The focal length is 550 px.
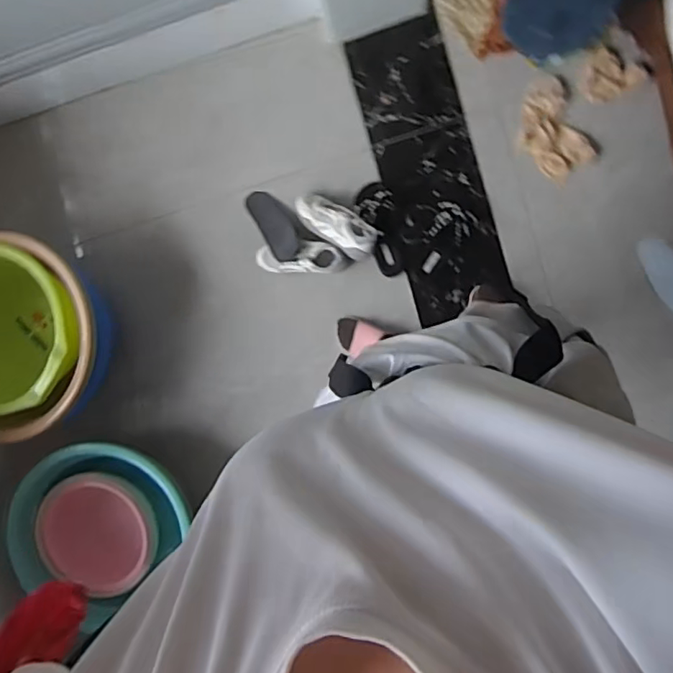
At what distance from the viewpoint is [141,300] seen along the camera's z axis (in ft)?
5.304

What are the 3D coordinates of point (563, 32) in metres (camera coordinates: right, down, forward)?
(0.444, -0.594, 1.084)

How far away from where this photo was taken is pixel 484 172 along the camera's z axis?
1.430 meters

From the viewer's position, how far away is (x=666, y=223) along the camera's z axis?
1344mm

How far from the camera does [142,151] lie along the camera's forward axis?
162.5cm

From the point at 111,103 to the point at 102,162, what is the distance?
6.92 inches

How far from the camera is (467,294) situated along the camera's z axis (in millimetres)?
1430

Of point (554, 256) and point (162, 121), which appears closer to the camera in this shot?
point (554, 256)

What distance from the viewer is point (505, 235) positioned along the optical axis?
4.730 ft

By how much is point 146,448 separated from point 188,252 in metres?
0.598

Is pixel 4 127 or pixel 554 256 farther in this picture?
pixel 4 127

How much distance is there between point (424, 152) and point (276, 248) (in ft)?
1.508

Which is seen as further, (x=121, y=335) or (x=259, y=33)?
(x=121, y=335)

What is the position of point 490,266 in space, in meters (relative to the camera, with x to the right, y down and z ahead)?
(0.401, -0.182, 1.440)

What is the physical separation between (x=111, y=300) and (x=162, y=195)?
350 mm

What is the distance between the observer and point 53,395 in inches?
52.60

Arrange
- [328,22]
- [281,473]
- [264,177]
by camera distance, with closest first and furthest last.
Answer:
[281,473]
[328,22]
[264,177]

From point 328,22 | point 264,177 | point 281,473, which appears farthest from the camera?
point 264,177

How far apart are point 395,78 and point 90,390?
3.650 ft

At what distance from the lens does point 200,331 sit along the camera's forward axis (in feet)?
5.430

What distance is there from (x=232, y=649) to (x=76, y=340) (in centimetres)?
125.8

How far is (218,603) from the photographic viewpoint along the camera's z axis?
0.256 m

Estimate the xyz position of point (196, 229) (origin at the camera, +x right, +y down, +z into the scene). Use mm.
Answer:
(-408, -314, 1617)
